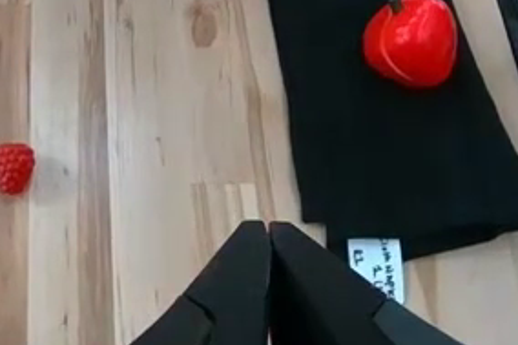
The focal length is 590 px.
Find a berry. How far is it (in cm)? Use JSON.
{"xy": [13, 159], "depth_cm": 31.2}
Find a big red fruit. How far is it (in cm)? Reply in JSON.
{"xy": [411, 31], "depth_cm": 37.5}
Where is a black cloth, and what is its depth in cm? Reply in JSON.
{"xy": [411, 168], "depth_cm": 37.8}
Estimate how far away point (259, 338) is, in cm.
6.4
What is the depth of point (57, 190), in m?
0.331
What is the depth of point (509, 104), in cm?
44.1
